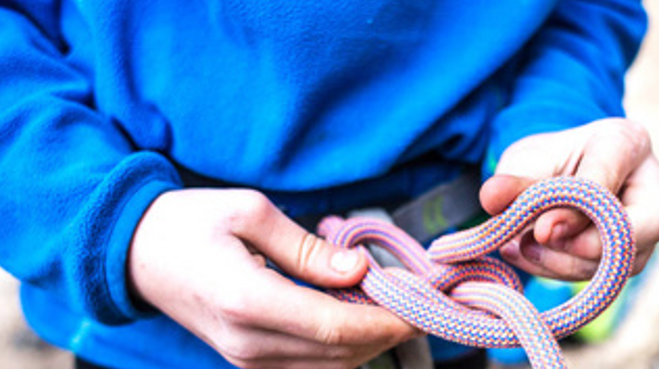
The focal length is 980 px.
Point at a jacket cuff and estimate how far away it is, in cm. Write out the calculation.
Pixel: (124, 228)
Endpoints: (109, 322), (151, 153)
Span in pixels = sqrt((151 - 109)**2 + (322 - 153)**2) = 174 px
Actual span ~ 9.5 cm
Depth = focal length * actual span / span in pixels = 980 * 9.5 / 174 = 53.5 cm
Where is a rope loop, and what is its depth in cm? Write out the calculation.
Pixel: (474, 265)
Endpoints: (336, 290), (632, 249)
Span in pixels = sqrt((632 - 336)**2 + (290 - 249)**2) = 299 px
Actual span ~ 16.6 cm
Depth = focal length * actual span / span in pixels = 980 * 16.6 / 299 = 54.4 cm
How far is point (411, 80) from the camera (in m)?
0.605
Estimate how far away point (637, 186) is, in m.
0.574
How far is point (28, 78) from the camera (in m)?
0.554
